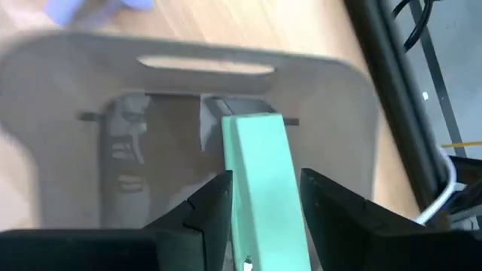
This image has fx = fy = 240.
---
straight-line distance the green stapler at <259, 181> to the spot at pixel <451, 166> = 20.4 cm
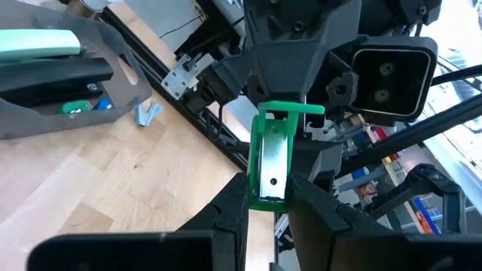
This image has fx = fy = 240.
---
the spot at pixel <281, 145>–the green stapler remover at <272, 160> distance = 0.7 cm
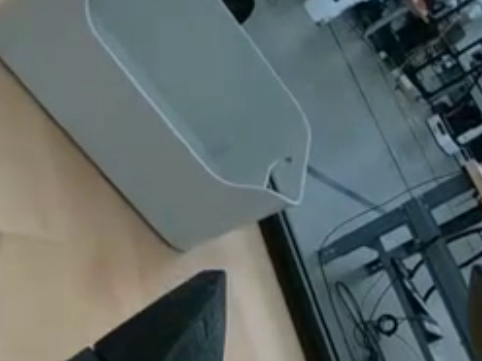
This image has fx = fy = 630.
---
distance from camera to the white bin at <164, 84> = 47.0 cm
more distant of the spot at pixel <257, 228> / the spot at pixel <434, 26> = the spot at pixel <434, 26>
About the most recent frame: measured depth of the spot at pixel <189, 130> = 48.2 cm
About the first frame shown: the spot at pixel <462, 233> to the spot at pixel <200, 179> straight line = 14.8 cm
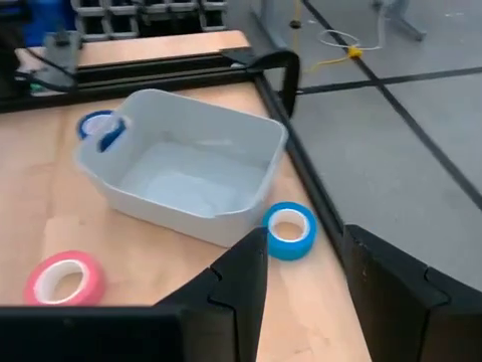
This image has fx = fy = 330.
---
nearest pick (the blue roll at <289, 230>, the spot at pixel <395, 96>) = the blue roll at <289, 230>
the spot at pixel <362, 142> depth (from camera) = 165.9 cm
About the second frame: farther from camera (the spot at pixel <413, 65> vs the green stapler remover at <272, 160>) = the spot at pixel <413, 65>
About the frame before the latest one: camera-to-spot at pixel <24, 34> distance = 33.5 cm
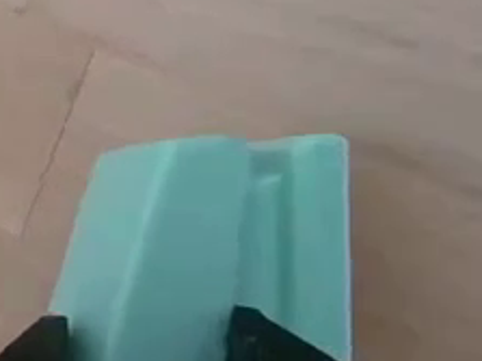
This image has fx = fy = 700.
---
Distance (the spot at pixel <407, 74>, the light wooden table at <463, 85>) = 1.0 cm
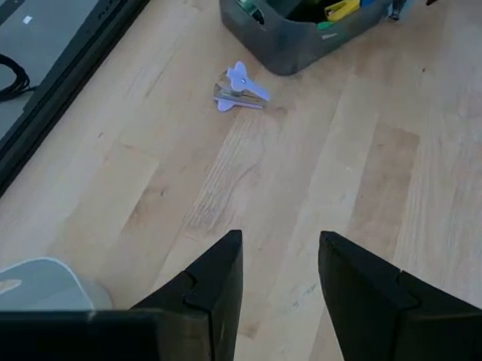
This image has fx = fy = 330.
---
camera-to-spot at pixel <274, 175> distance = 31.6 cm
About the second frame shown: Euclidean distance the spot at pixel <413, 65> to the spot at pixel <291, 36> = 8.8 cm
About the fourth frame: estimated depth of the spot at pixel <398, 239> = 128.3 cm
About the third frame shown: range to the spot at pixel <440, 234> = 263.9 cm
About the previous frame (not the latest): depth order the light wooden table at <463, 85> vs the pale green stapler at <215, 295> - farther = the light wooden table
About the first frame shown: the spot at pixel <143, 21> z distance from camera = 15.2 cm
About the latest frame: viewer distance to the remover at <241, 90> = 31.5 cm
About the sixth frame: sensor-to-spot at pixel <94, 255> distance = 27.8 cm
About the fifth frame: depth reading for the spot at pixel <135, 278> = 10.4 cm
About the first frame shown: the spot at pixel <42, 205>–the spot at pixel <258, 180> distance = 13.6 cm
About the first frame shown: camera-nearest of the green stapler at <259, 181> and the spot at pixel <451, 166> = the green stapler at <259, 181>
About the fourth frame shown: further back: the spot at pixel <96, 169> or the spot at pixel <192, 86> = the spot at pixel <192, 86>
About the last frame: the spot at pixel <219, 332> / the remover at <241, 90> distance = 27.5 cm
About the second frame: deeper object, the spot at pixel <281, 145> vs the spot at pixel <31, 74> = the spot at pixel <31, 74>
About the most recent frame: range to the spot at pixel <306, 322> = 26.7 cm
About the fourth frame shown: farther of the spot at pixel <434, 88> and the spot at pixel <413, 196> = the spot at pixel <434, 88>
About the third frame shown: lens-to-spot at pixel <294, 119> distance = 46.3 cm
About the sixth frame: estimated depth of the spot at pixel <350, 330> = 7.8 cm
